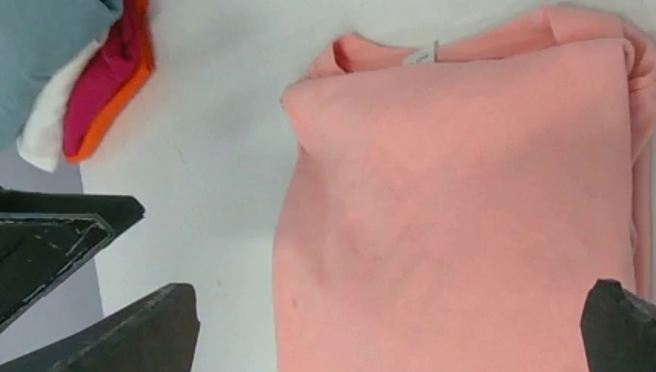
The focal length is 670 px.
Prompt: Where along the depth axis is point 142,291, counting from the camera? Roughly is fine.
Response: around 27 in

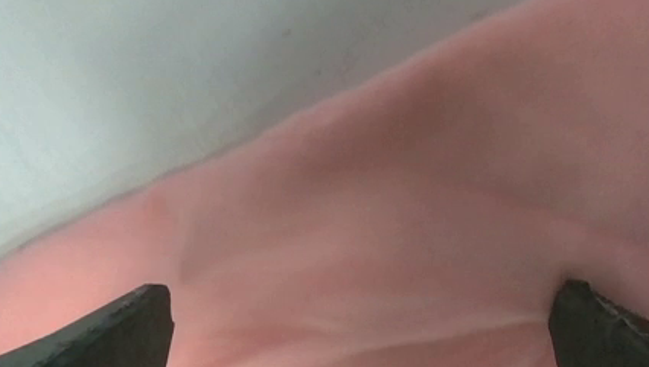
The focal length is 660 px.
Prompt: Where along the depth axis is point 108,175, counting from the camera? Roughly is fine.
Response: around 7 in

